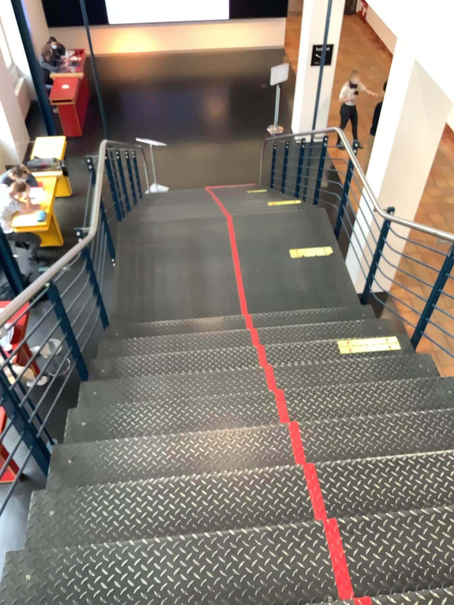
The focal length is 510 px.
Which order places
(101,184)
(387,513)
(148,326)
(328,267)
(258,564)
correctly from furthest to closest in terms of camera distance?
1. (328,267)
2. (101,184)
3. (148,326)
4. (387,513)
5. (258,564)

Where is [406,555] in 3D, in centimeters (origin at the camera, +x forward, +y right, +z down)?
(172, 61, 88)

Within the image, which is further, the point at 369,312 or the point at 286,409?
the point at 369,312

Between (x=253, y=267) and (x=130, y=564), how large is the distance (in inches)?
129

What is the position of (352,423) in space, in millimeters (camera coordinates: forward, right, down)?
(2504, 624, 627)

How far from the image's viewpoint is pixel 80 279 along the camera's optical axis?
359cm

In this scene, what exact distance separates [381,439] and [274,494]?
62 cm

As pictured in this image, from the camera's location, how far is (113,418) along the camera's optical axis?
2.67 meters

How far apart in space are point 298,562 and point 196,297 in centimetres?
290

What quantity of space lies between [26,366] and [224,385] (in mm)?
1138

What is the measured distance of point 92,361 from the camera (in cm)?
338

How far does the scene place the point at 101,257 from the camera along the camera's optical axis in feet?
14.1

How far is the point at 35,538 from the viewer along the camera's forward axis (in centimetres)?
187

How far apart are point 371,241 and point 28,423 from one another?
3015 mm

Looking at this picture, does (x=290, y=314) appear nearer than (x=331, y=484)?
No

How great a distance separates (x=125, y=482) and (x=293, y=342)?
5.77ft

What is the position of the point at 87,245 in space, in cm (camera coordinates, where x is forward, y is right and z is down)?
(380, -104, -38)

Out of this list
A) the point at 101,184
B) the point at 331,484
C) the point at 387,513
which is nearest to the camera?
the point at 387,513

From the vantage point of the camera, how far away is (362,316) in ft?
13.3

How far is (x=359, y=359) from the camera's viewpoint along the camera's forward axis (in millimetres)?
3270

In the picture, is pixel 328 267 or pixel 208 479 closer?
pixel 208 479

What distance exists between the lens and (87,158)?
436cm

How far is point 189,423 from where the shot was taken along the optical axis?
2592 millimetres
